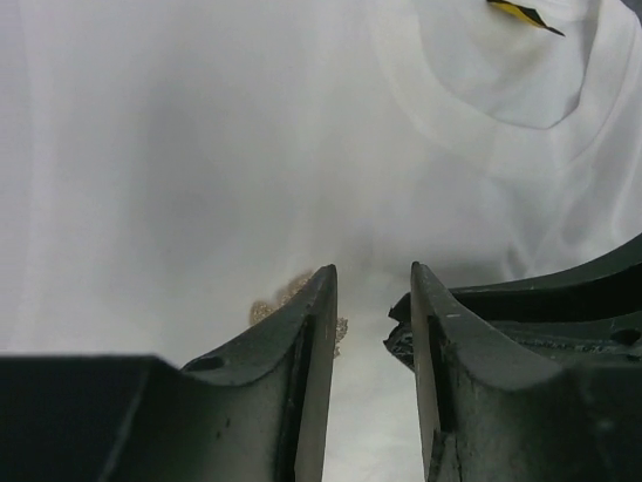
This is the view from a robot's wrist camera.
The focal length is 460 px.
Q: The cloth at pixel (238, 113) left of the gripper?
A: yes
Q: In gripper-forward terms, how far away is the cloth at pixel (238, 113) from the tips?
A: 65 mm
